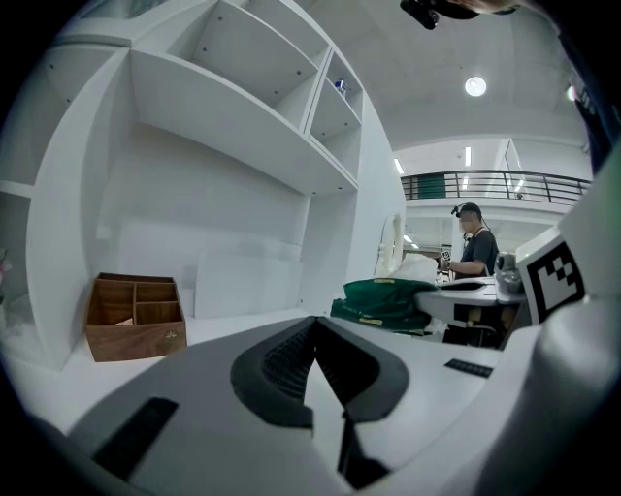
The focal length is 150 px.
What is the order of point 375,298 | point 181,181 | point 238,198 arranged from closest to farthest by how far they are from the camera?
1. point 375,298
2. point 181,181
3. point 238,198

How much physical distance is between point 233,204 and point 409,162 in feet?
17.372

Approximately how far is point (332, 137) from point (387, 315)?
75.4 centimetres

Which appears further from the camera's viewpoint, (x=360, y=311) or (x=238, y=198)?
(x=238, y=198)

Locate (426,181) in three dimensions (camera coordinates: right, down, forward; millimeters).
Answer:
(3280, -1901, 3360)

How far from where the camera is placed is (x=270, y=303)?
1.690 feet

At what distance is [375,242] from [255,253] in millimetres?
1050

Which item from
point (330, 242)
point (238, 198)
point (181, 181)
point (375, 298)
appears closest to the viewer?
point (375, 298)

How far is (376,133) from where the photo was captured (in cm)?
120.7

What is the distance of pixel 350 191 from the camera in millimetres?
520

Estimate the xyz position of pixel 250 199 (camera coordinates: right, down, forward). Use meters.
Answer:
(-0.217, -0.173, 0.484)

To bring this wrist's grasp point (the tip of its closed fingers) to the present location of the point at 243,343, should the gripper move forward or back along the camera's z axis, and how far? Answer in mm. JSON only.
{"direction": "back", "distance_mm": 43}

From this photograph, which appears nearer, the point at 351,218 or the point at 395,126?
the point at 351,218

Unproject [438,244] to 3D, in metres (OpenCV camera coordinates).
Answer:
(3.926, -0.095, 3.737)

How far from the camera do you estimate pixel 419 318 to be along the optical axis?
14.7 centimetres

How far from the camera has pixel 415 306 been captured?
15.8cm

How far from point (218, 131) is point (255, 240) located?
36.3 centimetres

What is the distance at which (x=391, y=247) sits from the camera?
141.2 cm

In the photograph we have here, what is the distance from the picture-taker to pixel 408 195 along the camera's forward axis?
12.149 feet

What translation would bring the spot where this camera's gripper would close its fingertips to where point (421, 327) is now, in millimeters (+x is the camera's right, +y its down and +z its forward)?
(126, 45, 31)

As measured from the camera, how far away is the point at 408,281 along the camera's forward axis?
0.571 ft

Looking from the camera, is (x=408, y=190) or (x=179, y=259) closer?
(x=179, y=259)

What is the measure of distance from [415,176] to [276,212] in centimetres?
483.8

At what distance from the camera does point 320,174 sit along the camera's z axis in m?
0.449

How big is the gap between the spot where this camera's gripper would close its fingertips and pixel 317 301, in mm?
470

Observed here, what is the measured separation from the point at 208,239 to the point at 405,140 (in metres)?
5.377

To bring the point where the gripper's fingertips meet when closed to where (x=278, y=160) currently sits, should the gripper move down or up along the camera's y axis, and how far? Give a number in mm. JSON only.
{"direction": "up", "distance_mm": 318}
